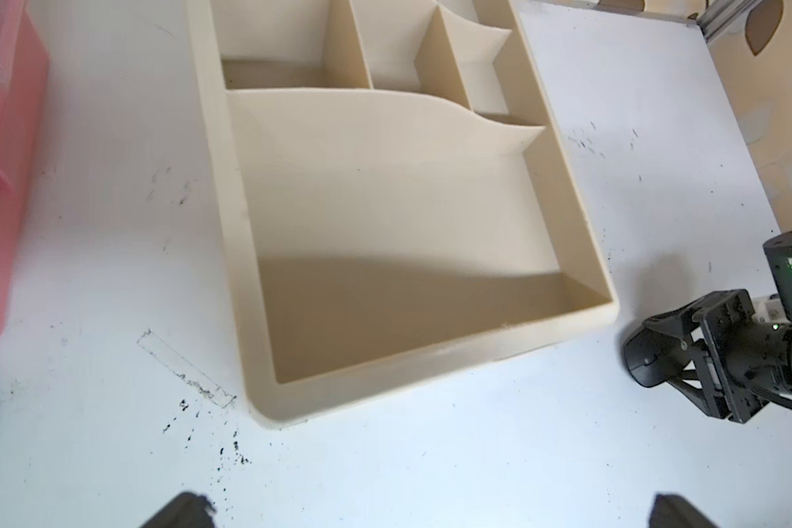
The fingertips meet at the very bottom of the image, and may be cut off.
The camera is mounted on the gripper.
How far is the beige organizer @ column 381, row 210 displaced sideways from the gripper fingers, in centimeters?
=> left by 2.1
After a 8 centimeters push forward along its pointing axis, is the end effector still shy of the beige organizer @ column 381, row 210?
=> yep
